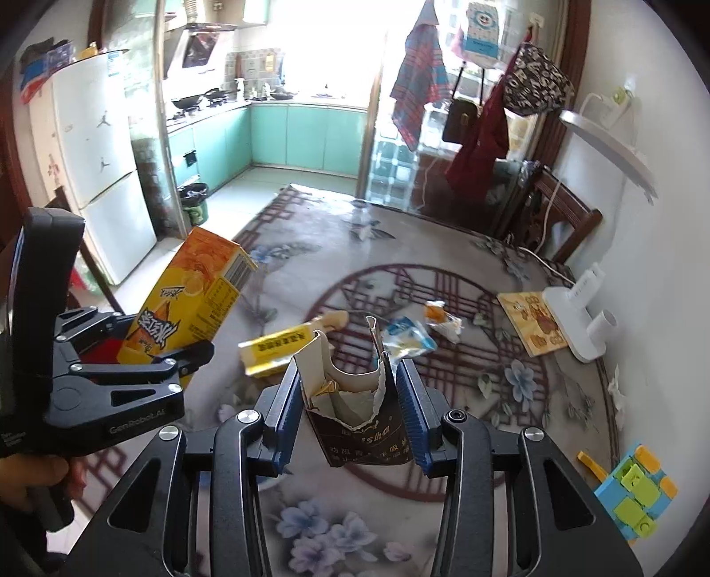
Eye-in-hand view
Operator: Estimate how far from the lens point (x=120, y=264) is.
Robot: roughly 131.2 centimeters
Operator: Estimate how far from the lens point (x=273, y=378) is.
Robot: roughly 34.2 centimeters
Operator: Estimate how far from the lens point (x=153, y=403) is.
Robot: roughly 9.9 centimeters
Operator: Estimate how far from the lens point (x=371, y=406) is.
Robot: roughly 12.0 centimeters
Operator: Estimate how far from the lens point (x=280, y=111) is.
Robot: roughly 221.1 centimeters
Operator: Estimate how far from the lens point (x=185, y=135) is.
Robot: roughly 156.6 centimeters
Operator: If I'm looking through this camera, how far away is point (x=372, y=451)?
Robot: roughly 11.7 centimeters
